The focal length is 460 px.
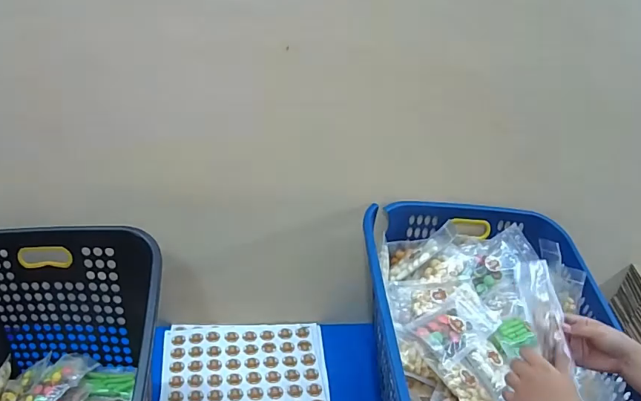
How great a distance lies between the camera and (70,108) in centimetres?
76.6

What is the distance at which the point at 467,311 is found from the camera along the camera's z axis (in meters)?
0.736

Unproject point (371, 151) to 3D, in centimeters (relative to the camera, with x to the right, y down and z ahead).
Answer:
(9.6, -9.5, 86.0)

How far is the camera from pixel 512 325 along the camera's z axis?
75.0 centimetres

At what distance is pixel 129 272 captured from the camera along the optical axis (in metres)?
0.693

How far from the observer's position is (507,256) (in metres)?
0.833

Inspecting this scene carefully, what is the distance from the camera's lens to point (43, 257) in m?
0.649

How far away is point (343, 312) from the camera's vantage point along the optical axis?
100.1cm

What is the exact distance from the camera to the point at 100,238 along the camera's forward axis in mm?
660

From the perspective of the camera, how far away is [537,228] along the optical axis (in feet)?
2.887
